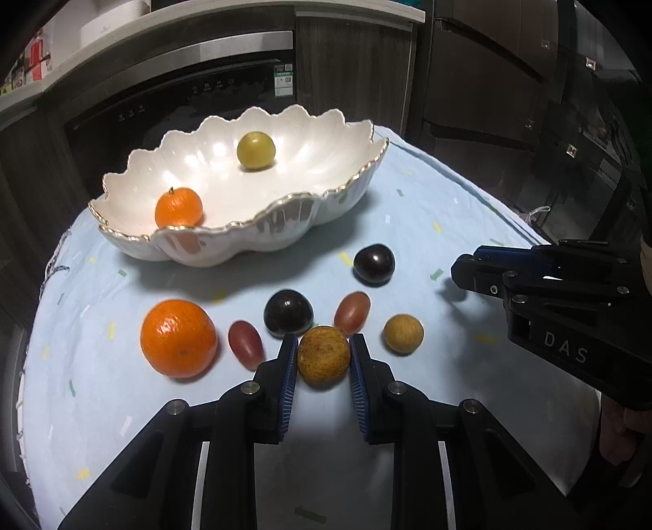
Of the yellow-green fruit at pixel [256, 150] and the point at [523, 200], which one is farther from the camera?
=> My answer is the point at [523, 200].
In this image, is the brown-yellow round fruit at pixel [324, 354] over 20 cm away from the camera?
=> no
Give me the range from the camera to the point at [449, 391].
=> 11.6 cm.
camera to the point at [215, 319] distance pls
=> Around 15.0 cm.
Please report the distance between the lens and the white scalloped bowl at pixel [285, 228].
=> Roughly 13.4 cm from the viewpoint.
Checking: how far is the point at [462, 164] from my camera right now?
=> About 64.0 cm from the camera.
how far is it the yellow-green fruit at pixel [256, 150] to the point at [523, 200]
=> My estimate is 130.6 cm.
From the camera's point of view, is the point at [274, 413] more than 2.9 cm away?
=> yes
